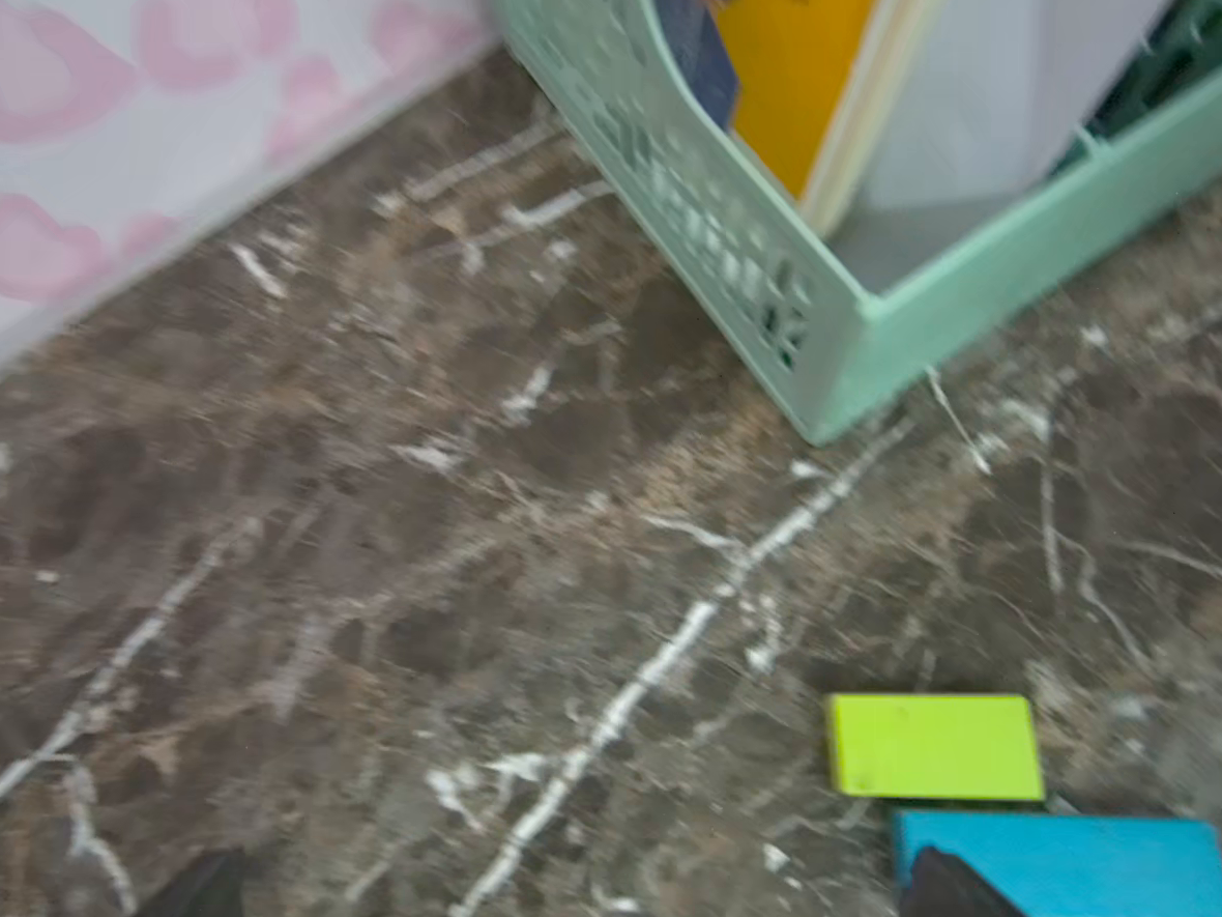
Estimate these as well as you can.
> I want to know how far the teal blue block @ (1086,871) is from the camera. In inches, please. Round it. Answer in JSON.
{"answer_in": 8}
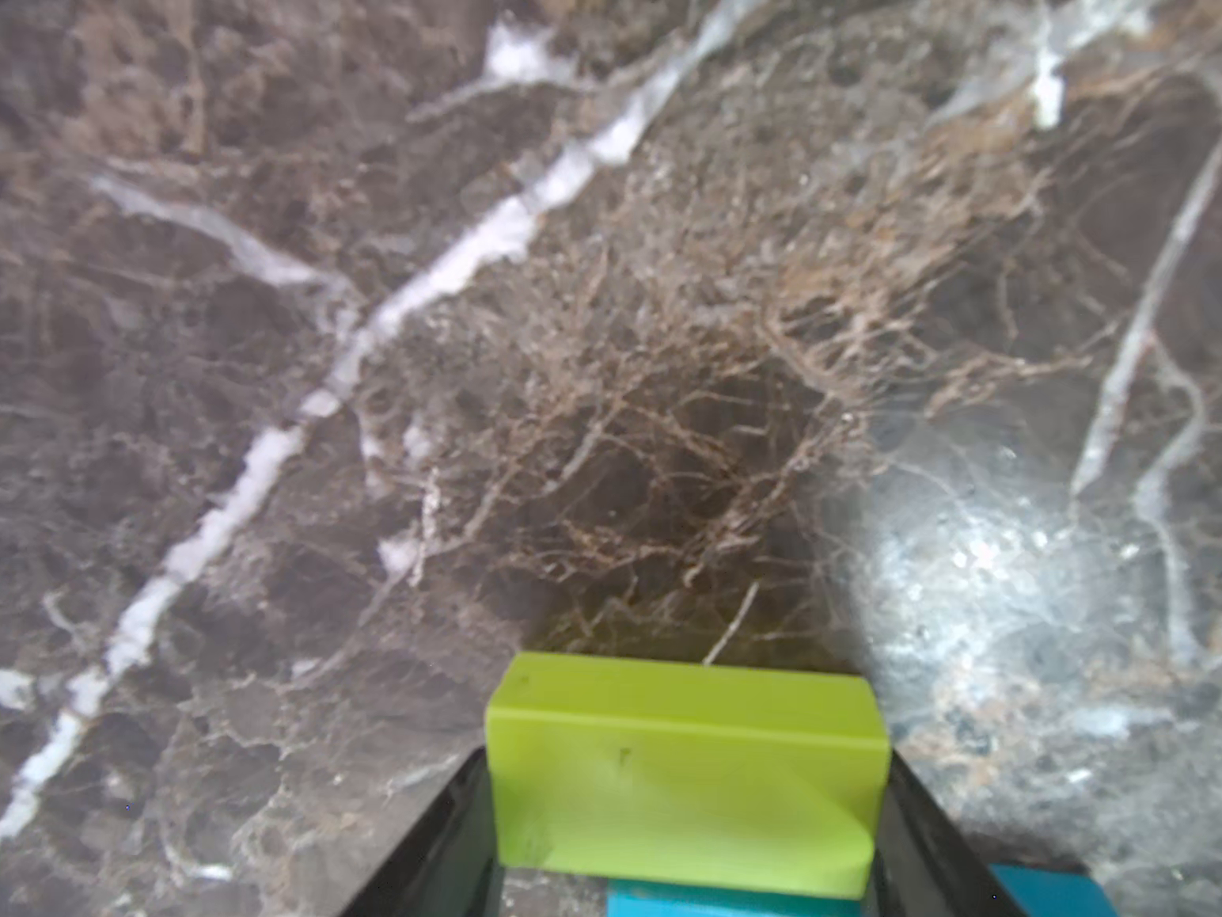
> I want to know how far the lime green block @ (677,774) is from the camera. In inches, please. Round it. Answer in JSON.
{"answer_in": 3}
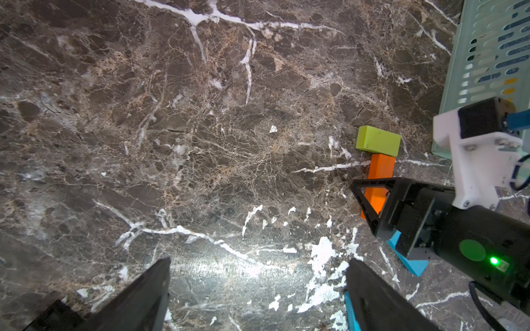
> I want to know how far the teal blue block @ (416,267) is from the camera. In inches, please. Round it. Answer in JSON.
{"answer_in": 11}
